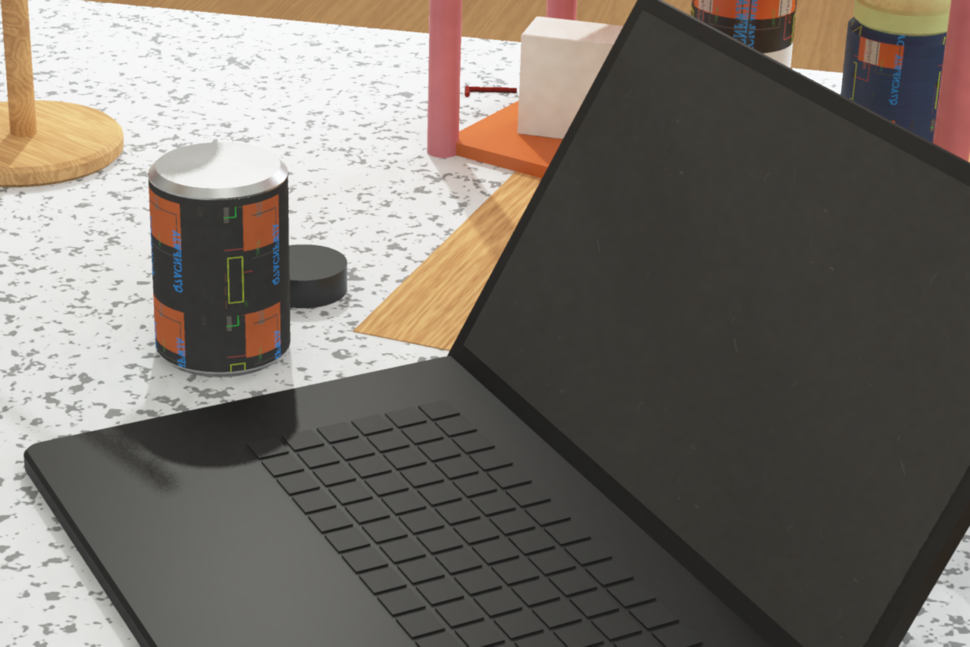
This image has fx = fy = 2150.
Estimate how far from the lens the cap seen at (316, 276) is. (Unit: mm) Format: JSON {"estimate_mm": 1234}
Estimate the camera's range to the hex key seen at (489, 89). (Unit: mm) Format: JSON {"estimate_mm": 1572}
Estimate the true distance between the can seen at (220, 257) and the cap seen at (316, 276). (Unit: mm) Format: JSON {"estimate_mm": 120}
How far from the camera would you say the spot at pixel (330, 51) is in mm? Format: JSON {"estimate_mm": 1647}
From where this photo was taken, how far away is the can seen at (220, 257) in mm? Format: JSON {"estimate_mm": 1122}
Looking at this photo, what's the depth of the laptop seen at (601, 405) in mm? Format: JSON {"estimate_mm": 1052}
i need the depth for the spot at pixel (619, 110)
(Unit: mm) Format: JSON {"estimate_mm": 1111}
